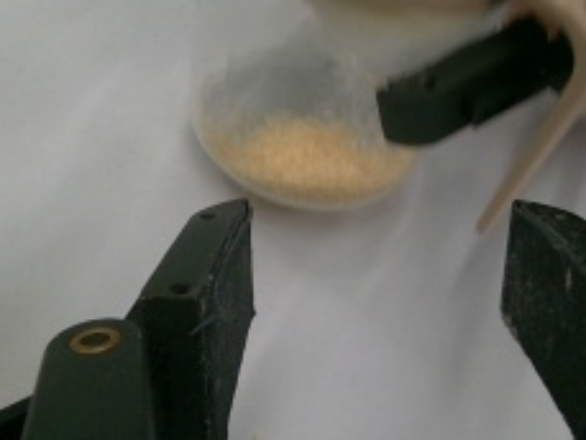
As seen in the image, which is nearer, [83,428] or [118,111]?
[83,428]

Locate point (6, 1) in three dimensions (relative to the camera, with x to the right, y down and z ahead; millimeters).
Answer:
(-101, -78, 204)

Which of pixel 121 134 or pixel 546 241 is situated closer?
pixel 546 241

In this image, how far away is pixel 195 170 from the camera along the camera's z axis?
188 millimetres

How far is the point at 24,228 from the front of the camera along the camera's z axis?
6.42 inches

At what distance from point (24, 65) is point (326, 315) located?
0.131 metres

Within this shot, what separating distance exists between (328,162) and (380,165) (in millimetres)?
18

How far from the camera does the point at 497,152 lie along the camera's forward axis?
0.232m

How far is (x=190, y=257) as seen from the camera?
0.292 ft

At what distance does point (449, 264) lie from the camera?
0.196 metres

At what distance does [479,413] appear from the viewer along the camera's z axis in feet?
0.556

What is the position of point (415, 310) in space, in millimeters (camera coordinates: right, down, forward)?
(41, 30, 183)

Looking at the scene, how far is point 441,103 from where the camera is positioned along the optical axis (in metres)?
0.137

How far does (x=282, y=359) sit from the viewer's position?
162mm

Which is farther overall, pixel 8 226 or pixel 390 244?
pixel 390 244

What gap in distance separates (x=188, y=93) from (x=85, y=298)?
0.085m

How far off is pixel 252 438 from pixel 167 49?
14.3 centimetres

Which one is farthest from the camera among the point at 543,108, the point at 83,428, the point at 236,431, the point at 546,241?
the point at 543,108

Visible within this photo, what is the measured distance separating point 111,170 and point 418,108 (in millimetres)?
99

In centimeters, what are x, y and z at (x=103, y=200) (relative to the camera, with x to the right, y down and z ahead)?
(-5.8, -0.6, 17.4)

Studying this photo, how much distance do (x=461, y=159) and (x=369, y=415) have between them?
114 mm

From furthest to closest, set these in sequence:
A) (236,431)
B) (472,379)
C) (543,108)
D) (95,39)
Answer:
(543,108)
(95,39)
(472,379)
(236,431)

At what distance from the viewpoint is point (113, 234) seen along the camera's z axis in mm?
169
